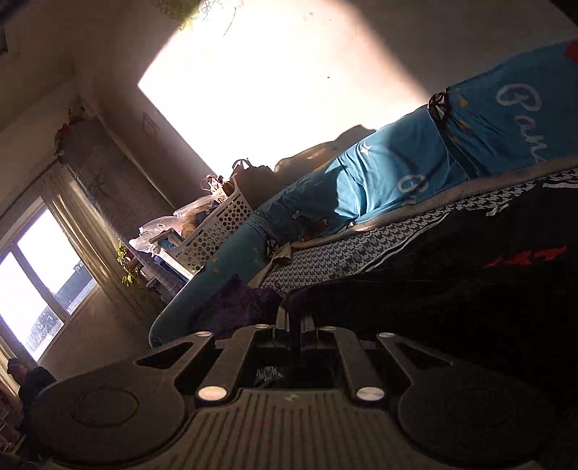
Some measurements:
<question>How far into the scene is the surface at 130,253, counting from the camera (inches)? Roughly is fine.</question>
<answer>70 in</answer>
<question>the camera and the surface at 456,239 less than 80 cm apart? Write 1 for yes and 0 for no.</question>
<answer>1</answer>
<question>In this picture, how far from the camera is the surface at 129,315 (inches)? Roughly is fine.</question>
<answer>91 in</answer>
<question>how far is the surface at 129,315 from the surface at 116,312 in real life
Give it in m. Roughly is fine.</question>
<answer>0.21 m</answer>
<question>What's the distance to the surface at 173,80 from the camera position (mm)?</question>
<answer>840 mm</answer>
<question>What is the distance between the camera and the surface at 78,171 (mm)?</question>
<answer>1263 mm</answer>
